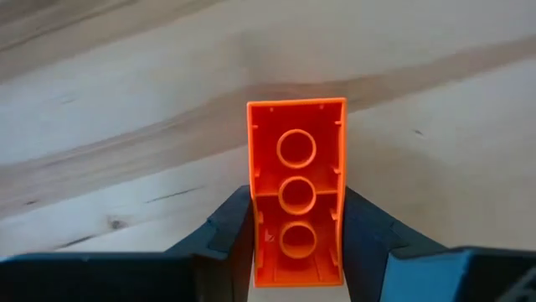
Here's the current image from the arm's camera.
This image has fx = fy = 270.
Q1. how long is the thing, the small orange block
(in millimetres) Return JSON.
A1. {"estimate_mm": 61}

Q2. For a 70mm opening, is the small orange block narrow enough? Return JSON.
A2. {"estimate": true}

